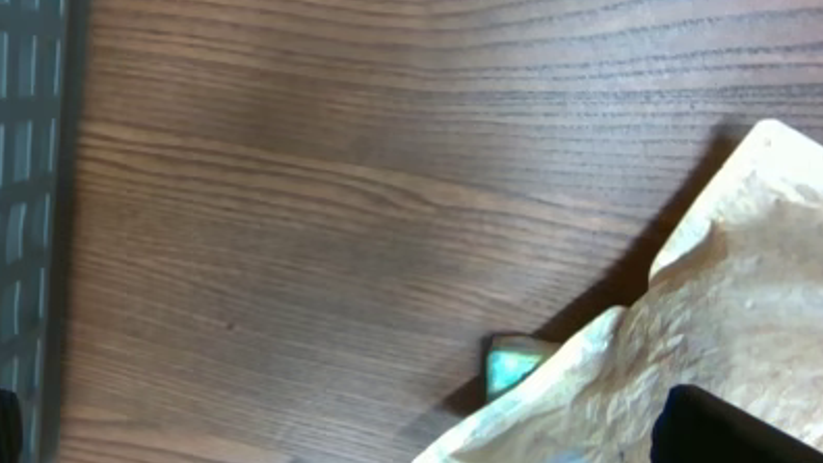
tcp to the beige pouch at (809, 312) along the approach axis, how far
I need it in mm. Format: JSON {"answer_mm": 120}
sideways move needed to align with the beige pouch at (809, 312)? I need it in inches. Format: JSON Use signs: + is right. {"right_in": 6.7}
